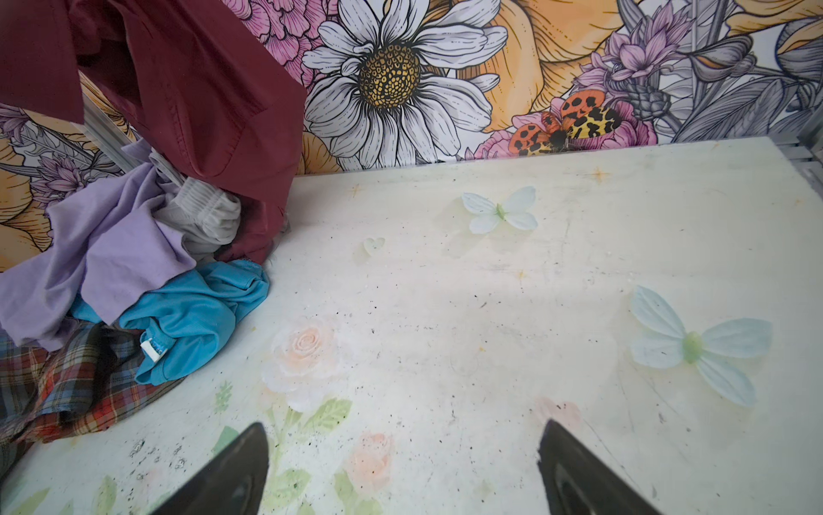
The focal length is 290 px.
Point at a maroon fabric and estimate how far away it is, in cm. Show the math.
Position in the image: (172, 58)
Edge pixels: (139, 133), (257, 40)
Size in pixels = sqrt((257 - 139)^2 + (133 - 40)^2) = 150 px
True size ≈ 14.7 cm
Depth = focal length * true size / size in pixels = 290 * 14.7 / 150 = 28.4 cm
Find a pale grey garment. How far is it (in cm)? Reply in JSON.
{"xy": [201, 211], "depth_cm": 37.0}
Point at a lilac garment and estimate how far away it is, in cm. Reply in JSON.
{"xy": [115, 254], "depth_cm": 34.0}
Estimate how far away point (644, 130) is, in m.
0.428
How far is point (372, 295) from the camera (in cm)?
37.7
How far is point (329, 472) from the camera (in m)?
0.275
